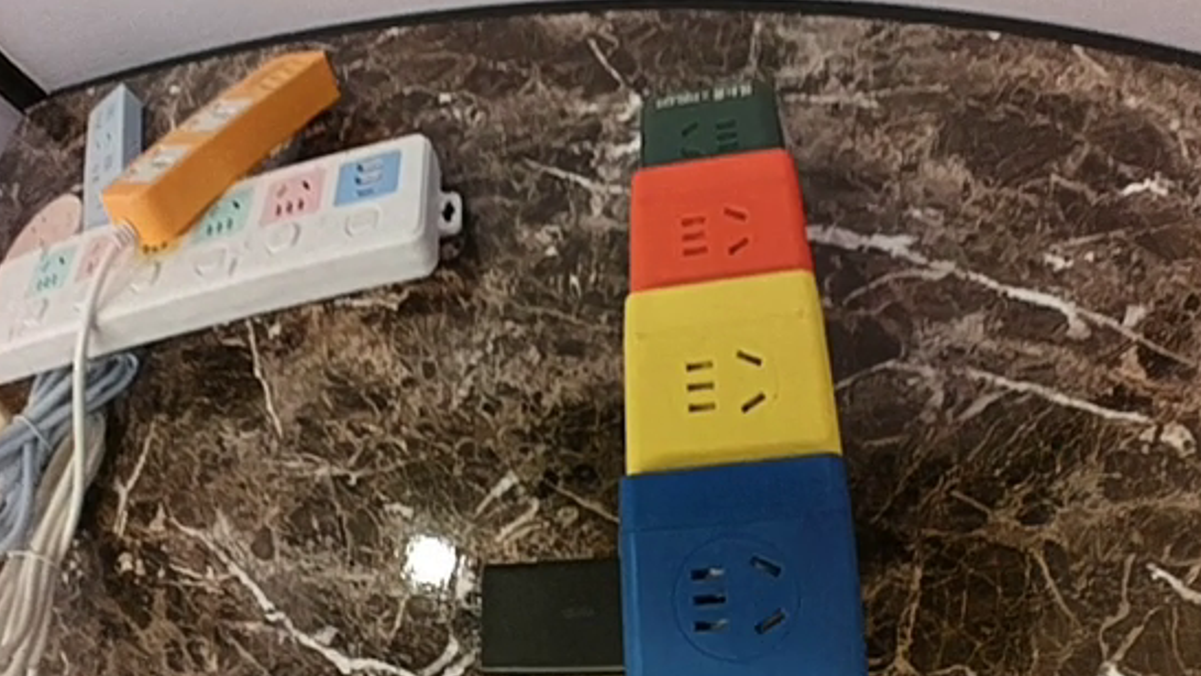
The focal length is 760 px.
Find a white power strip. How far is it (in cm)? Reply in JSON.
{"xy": [320, 230], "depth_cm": 32.3}
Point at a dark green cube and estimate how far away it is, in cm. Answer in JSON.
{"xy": [724, 120], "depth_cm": 28.2}
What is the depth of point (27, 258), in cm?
33.6
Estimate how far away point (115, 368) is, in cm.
36.4
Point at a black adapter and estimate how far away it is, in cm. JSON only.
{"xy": [553, 622], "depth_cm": 20.8}
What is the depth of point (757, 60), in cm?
36.8
